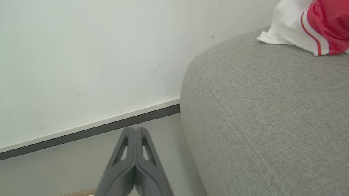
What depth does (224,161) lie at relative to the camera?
276 millimetres

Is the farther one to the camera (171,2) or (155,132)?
(155,132)

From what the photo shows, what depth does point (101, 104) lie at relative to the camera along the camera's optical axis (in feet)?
2.424

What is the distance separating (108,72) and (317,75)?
1.849ft

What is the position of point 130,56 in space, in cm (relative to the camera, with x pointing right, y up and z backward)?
(-14.1, 13.3, -66.7)

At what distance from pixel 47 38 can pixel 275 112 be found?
61.7 centimetres

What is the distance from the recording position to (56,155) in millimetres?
744

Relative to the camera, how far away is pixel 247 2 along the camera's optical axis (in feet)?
2.162

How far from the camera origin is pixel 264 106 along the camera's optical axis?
0.272 m

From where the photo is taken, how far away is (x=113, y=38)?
0.626 m

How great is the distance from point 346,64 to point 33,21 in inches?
26.83

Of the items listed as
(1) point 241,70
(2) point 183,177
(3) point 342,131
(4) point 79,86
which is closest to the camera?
(3) point 342,131

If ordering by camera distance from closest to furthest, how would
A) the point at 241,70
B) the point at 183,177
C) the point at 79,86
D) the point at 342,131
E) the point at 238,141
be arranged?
the point at 342,131
the point at 238,141
the point at 241,70
the point at 183,177
the point at 79,86

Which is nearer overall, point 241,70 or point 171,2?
point 241,70

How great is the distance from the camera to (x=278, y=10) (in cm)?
37.5

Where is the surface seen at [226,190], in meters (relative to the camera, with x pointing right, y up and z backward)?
(0.066, -0.116, -0.266)

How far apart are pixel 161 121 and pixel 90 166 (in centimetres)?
31.5

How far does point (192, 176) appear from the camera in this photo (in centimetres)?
59.0

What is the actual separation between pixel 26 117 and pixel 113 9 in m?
0.509

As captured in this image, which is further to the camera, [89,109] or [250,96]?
[89,109]

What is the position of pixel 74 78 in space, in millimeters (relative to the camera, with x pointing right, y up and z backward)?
(-336, 67, -664)

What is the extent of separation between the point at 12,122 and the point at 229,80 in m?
0.792

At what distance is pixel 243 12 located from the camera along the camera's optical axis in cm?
67.3
